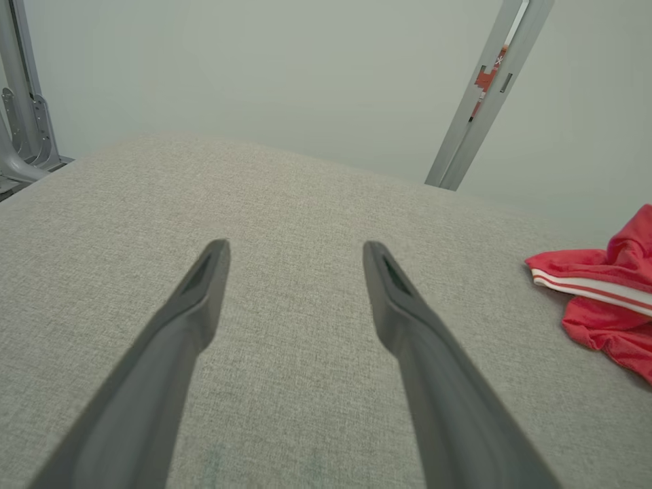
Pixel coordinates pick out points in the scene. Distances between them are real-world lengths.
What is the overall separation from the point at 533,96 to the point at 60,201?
2.585 feet

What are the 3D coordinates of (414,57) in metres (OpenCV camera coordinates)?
(0.168, -0.359, 0.641)

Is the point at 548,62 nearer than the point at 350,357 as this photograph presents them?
No

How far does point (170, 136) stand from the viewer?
42.4 centimetres

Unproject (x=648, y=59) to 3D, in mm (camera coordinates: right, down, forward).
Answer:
(571, -328, 609)

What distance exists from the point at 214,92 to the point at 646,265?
29.32 inches

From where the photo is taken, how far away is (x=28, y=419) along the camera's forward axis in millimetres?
144

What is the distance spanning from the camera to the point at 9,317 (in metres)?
0.176

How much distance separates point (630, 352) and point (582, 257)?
0.092 m

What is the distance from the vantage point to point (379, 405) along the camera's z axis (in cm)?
19.5

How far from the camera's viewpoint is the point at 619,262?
27.6cm

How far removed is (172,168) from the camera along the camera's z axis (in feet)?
1.128

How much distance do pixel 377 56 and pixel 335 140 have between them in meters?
0.185

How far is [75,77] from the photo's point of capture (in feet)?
2.307

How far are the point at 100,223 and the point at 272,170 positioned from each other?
0.196 metres

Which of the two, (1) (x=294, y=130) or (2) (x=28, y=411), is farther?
(1) (x=294, y=130)

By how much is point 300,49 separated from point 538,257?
0.569m

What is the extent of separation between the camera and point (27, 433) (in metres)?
0.140

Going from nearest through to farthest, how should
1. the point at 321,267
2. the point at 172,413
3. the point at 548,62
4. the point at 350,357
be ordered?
the point at 172,413, the point at 350,357, the point at 321,267, the point at 548,62

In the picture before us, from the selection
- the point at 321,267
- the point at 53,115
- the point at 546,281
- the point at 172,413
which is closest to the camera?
the point at 172,413

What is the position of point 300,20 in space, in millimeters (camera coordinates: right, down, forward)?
(-48, -433, 616)

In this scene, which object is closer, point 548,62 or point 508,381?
point 508,381

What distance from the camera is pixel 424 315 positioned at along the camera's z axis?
80 millimetres
